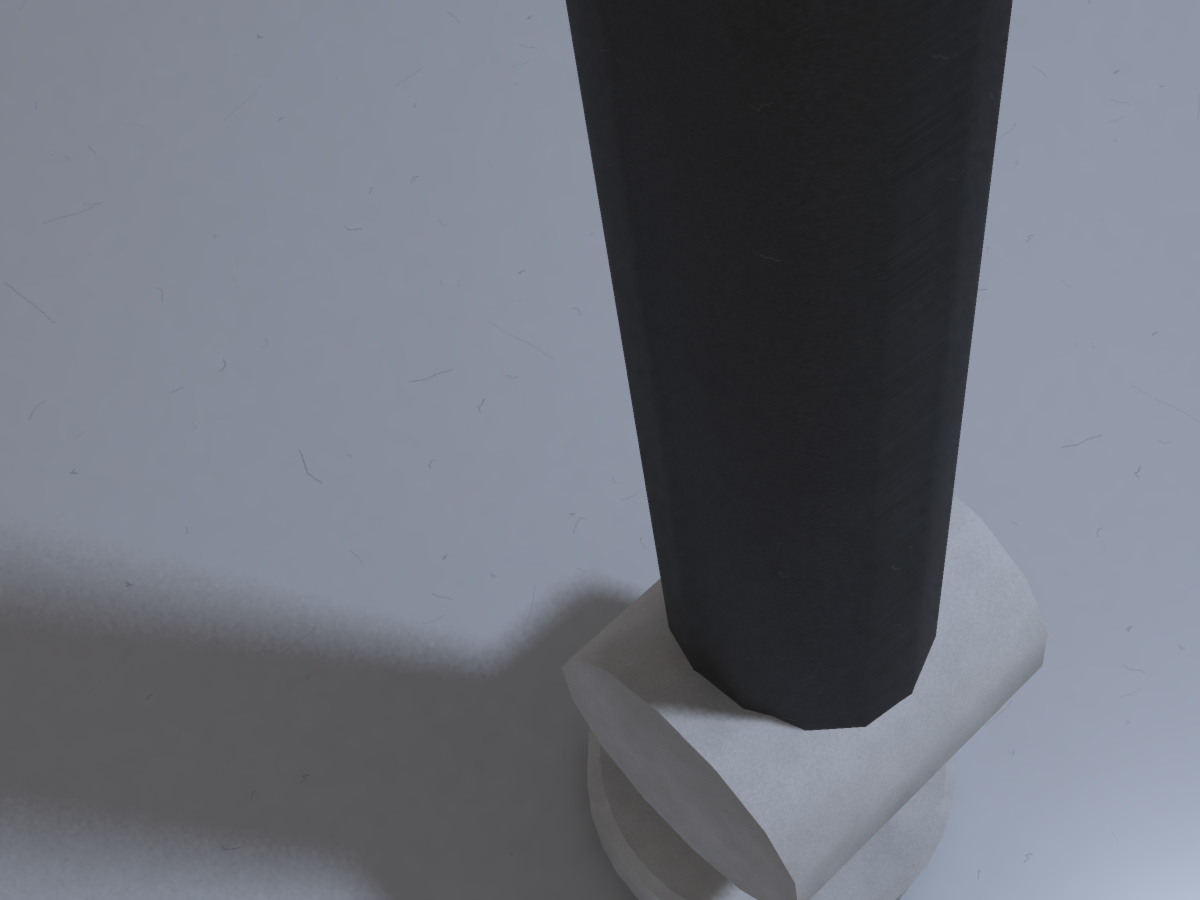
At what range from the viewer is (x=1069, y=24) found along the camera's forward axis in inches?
29.98

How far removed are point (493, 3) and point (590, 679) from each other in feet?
1.25

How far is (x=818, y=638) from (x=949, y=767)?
196 mm

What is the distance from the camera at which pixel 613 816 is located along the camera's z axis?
57.6 centimetres

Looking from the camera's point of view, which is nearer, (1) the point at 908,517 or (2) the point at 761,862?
(1) the point at 908,517

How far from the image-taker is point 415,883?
1.969ft

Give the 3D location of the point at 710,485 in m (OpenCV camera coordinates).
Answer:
(0.023, 0.007, 0.364)

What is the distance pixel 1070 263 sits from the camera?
70.9 centimetres

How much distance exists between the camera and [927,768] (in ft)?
1.59

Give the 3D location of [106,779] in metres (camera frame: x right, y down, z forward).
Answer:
(-0.173, 0.115, 0.615)

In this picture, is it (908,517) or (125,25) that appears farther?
(125,25)

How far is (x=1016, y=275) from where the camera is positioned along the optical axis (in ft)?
2.32

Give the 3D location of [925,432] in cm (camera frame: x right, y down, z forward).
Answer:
(6.6, -0.4, 35.4)

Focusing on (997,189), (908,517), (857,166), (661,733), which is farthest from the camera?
(997,189)

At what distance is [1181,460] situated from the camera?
672 mm

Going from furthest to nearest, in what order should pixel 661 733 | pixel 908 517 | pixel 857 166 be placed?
pixel 661 733 > pixel 908 517 > pixel 857 166

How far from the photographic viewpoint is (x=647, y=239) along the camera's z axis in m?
0.30

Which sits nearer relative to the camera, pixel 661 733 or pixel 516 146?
pixel 661 733

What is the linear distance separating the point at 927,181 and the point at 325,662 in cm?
39.9

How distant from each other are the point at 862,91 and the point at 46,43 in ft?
1.89

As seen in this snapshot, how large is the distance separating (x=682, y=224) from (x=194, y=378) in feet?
1.40

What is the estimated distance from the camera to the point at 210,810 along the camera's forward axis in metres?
0.61

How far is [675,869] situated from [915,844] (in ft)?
0.26
